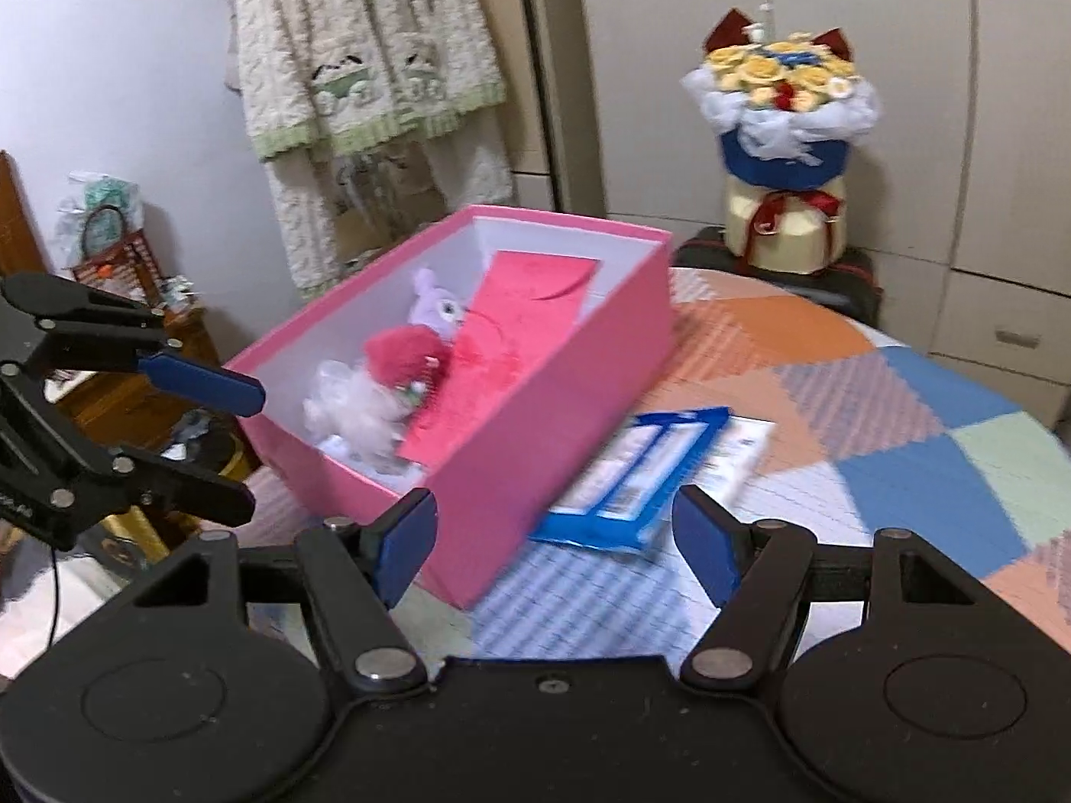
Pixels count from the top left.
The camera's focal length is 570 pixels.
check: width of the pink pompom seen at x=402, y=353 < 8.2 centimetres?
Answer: Yes
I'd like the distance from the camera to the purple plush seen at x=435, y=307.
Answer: Approx. 46.2 centimetres
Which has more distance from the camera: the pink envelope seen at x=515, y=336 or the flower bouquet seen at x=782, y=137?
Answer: The flower bouquet
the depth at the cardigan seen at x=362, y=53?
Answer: Approx. 93.2 centimetres
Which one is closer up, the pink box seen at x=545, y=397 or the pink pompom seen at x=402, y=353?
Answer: The pink box
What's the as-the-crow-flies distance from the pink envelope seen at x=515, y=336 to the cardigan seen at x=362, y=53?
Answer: Approx. 86.2 centimetres
